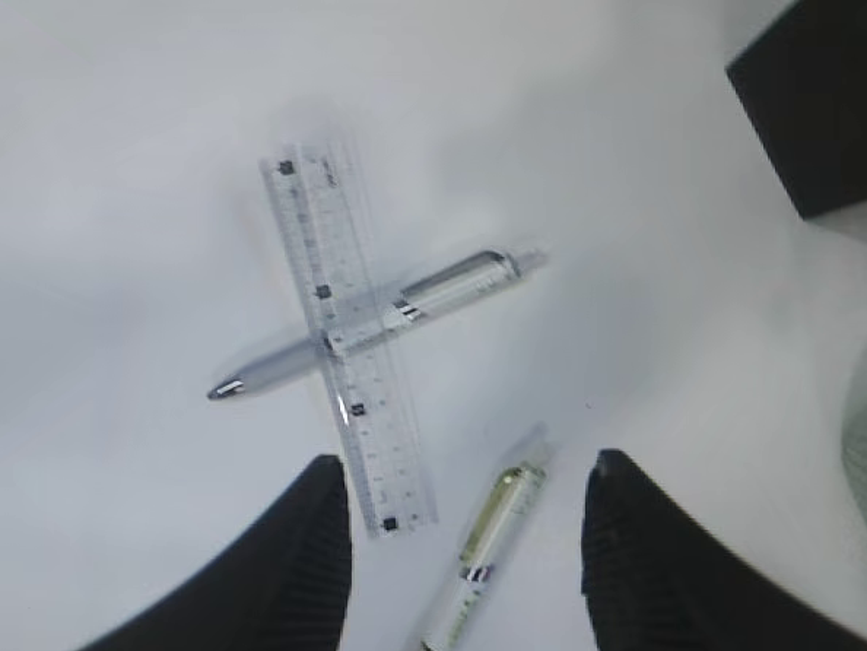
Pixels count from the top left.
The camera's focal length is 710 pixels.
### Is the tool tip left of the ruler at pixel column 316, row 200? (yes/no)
No

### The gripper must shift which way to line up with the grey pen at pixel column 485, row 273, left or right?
right

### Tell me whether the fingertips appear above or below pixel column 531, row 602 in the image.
Above

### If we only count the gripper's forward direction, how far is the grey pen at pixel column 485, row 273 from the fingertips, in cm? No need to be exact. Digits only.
18

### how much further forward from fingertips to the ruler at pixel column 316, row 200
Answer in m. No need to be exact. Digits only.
0.19

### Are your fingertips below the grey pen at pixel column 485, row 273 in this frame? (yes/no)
Yes

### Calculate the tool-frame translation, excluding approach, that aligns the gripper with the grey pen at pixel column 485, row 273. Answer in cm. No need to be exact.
right 1, then down 3

